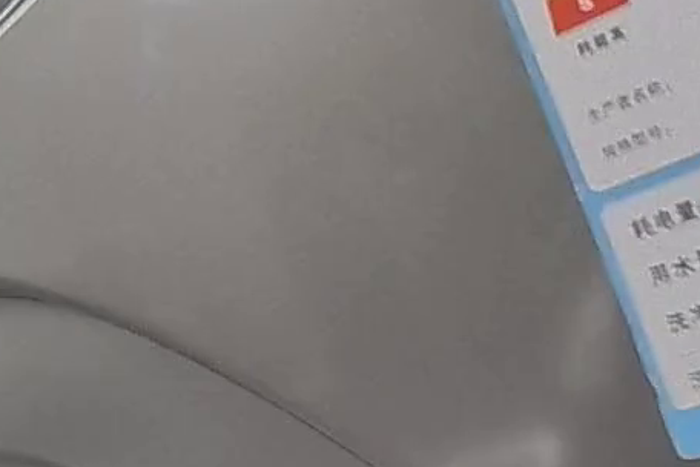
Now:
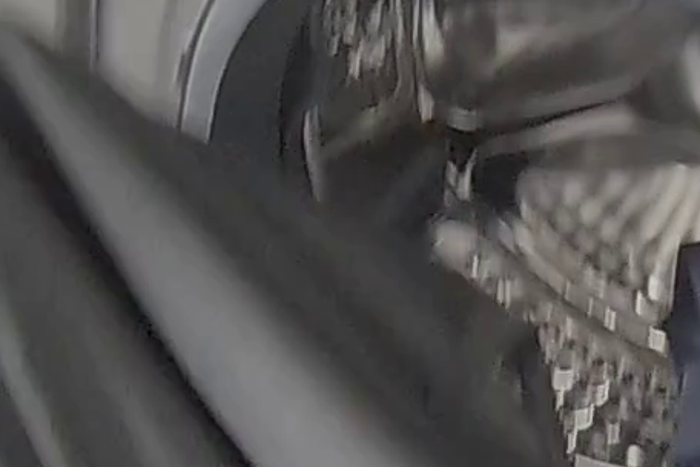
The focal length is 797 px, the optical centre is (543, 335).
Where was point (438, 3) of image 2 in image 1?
hidden
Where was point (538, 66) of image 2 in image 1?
out of view
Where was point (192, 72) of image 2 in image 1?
out of view
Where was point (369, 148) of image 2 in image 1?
out of view
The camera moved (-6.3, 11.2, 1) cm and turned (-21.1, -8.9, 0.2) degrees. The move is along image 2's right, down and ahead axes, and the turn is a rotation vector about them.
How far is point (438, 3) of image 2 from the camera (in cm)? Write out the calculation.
In image 1: hidden, so can't triangulate
Depth by eye ≈ 57.1 cm
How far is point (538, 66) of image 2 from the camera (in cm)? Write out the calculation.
In image 1: out of view, so can't triangulate
Depth by eye ≈ 54.8 cm
